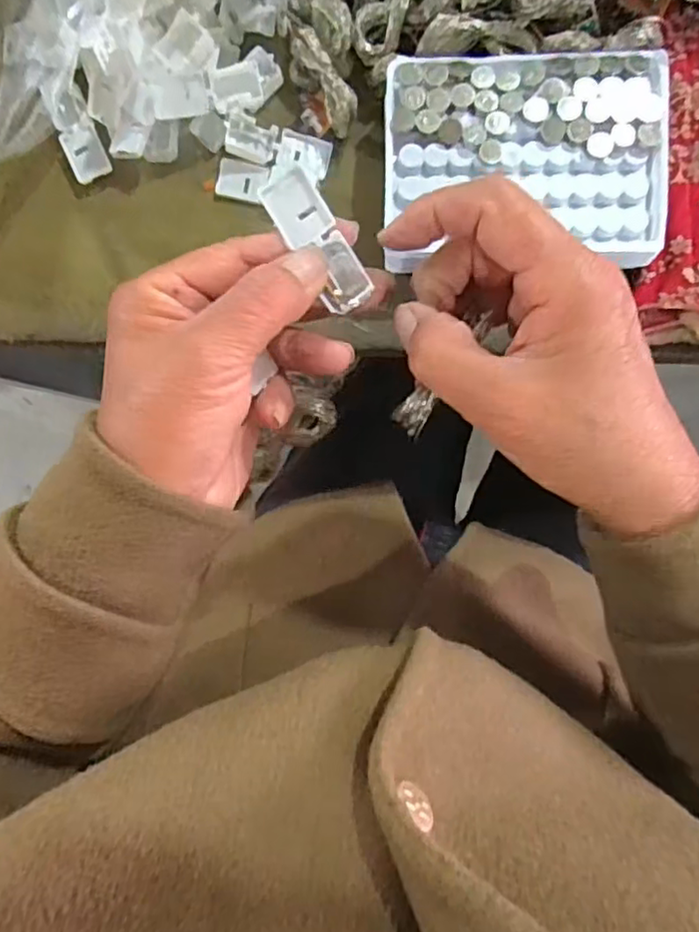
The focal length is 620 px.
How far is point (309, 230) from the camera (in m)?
0.23
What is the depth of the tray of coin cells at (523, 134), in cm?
29.7
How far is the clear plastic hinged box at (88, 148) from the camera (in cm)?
33.3
